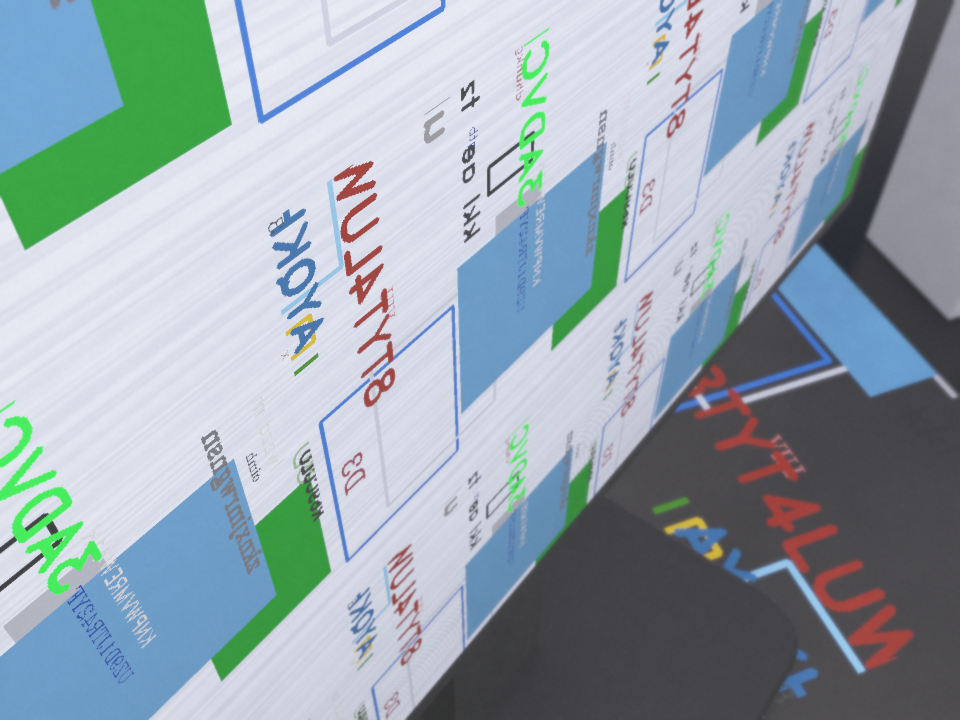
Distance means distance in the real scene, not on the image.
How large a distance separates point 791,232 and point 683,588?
16.2cm

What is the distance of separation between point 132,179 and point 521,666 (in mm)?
337

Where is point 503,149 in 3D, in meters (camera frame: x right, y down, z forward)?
(0.004, -0.039, 0.183)

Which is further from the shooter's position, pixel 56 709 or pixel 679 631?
pixel 679 631

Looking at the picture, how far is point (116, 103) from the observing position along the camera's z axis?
0.11m

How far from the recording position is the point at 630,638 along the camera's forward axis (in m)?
0.42

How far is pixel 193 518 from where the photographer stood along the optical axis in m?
0.16

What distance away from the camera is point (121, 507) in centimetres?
14.2

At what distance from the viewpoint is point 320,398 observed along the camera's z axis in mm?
172

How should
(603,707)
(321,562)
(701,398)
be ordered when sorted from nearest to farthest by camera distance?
(321,562), (603,707), (701,398)

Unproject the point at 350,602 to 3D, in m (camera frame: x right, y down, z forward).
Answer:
(-0.029, 0.055, 0.221)

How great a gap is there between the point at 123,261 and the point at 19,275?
0.01 meters

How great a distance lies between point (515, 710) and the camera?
39.9 centimetres

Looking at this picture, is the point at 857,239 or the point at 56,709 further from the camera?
the point at 857,239

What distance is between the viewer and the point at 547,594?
43.5 cm

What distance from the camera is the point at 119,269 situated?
0.397 feet

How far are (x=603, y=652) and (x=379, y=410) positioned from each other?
0.26 metres

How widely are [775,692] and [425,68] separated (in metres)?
0.34

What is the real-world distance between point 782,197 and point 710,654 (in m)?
0.19

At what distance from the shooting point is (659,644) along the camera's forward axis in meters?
0.42

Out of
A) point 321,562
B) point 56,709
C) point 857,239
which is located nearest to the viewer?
point 56,709

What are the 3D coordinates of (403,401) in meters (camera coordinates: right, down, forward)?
(-0.015, 0.008, 0.197)
